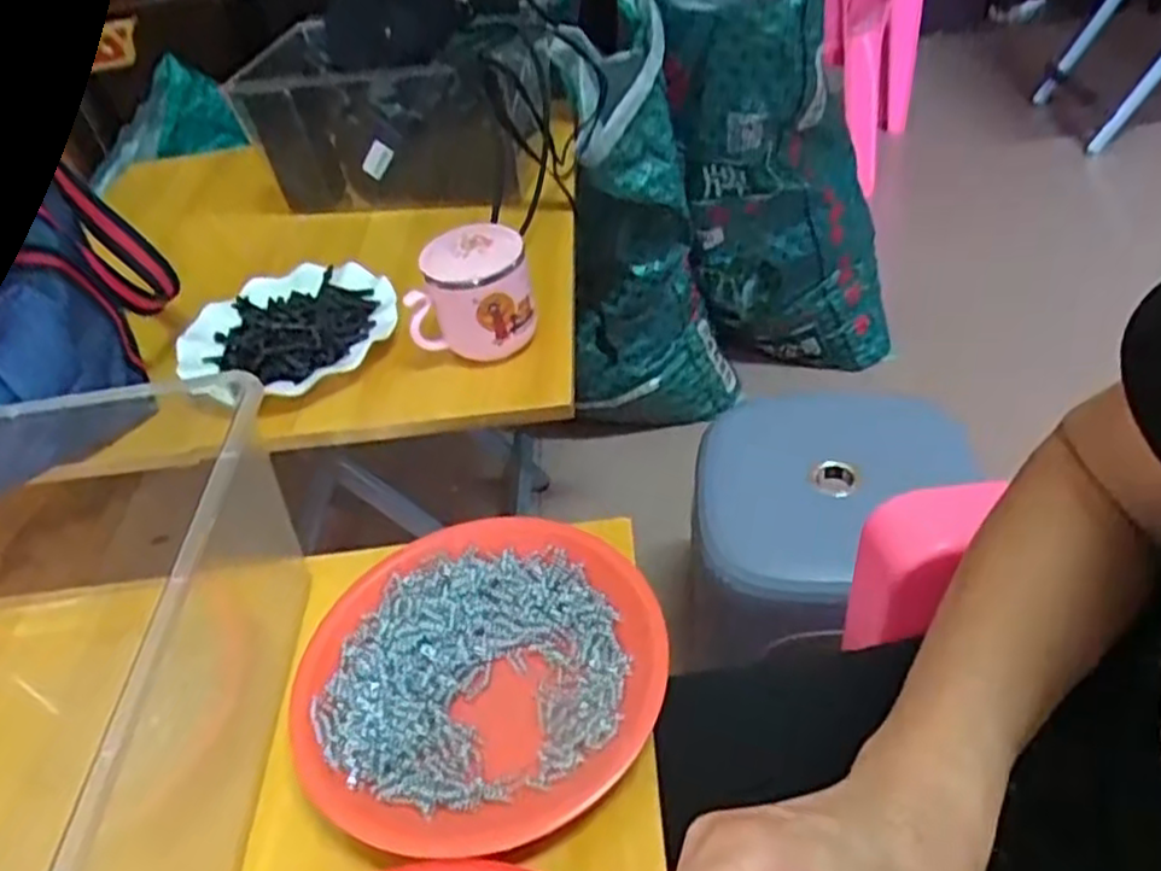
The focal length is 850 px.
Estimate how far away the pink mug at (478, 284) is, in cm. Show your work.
Edge pixels: (473, 223), (474, 362)
Physical size ≈ 10.7 cm
Apparent size = √((474 − 473)² + (362 − 223)²) = 139 px
Depth = focal length × physical size ÷ apparent size = 850 × 10.7 ÷ 139 = 65.4 cm
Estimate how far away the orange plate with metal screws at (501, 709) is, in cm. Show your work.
Edge pixels: (290, 689), (665, 687)
Physical size ≈ 19.9 cm
Apparent size = √((665 − 290)² + (689 − 687)²) = 375 px
Depth = focal length × physical size ÷ apparent size = 850 × 19.9 ÷ 375 = 45.1 cm
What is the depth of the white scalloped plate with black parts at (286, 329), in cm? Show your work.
Edge pixels: (177, 364), (398, 300)
Physical size ≈ 19.7 cm
Apparent size = √((398 − 177)² + (364 − 300)²) = 230 px
Depth = focal length × physical size ÷ apparent size = 850 × 19.7 ÷ 230 = 72.8 cm
